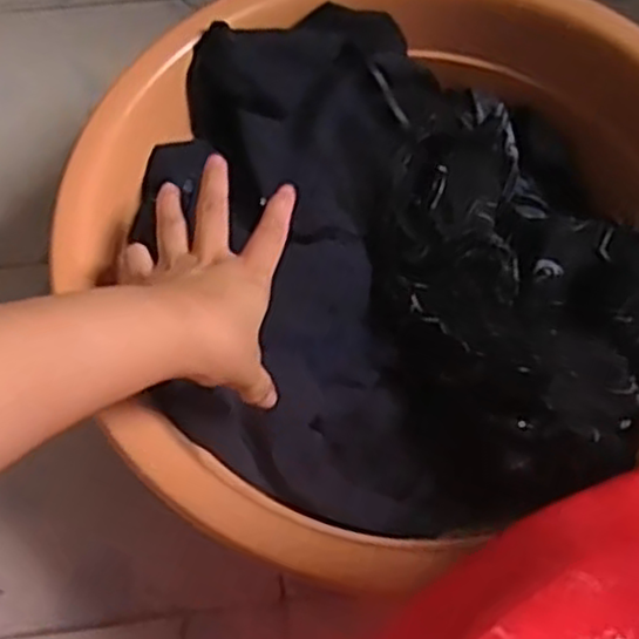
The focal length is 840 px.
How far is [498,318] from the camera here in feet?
1.89

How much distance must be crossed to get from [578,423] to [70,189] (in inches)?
13.96

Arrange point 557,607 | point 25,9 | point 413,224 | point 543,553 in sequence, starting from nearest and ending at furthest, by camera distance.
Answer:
point 543,553, point 557,607, point 413,224, point 25,9

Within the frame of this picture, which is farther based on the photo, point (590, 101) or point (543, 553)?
point (590, 101)

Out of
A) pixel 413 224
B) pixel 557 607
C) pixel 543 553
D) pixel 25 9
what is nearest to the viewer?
pixel 543 553

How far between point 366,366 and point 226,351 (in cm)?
21.5

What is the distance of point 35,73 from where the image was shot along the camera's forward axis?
802 mm

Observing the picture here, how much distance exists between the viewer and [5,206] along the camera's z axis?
74.7cm

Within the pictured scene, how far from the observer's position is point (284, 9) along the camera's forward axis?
61.9 centimetres

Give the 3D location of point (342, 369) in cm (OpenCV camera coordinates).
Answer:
(1.7, 3.6, 60.2)

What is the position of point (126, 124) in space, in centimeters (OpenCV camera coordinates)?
(-13.3, -13.4, 57.4)

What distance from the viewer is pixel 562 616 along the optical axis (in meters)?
0.55

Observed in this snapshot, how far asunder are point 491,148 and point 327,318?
0.17 meters

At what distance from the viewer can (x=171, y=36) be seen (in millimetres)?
600

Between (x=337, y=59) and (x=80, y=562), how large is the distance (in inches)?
16.04

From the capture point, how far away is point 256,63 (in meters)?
0.60

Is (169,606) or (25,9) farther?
(25,9)

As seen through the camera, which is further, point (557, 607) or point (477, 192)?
point (477, 192)

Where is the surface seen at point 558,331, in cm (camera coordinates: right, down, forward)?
(16.3, 0.8, 56.9)

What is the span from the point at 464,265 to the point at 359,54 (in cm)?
17.5

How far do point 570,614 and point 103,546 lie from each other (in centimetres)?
32.7

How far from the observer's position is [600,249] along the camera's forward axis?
0.59m

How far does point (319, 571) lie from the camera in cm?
48.2
